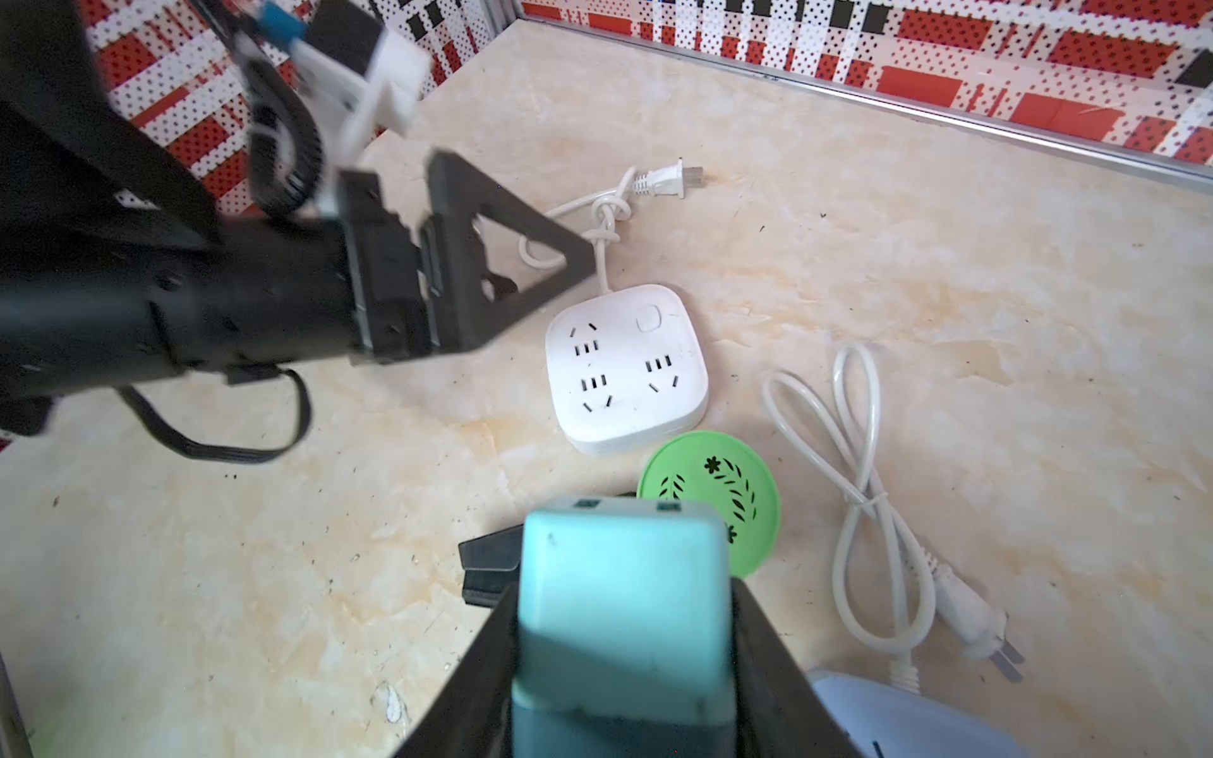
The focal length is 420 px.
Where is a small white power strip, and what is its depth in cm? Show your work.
Location: (625, 356)
Edge pixels: (551, 390), (700, 347)
Size in the image = √((700 - 551)² + (390 - 347)²) = 155 px
Actual size ≈ 9.6 cm
Distance from the camera = focal length × actual size / size in the image = 420 × 9.6 / 155 = 26.0 cm
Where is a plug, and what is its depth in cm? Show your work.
Location: (667, 180)
Edge pixels: (641, 195), (701, 169)
Size in the image = √((701 - 641)² + (195 - 169)²) = 65 px
Actual size ≈ 5.6 cm
Distance from the camera = focal length × actual size / size in the image = 420 × 5.6 / 65 = 36.2 cm
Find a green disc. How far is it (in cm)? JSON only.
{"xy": [705, 467], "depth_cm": 21.4}
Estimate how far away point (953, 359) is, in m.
0.27
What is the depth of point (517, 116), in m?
0.46
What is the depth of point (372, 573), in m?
0.27
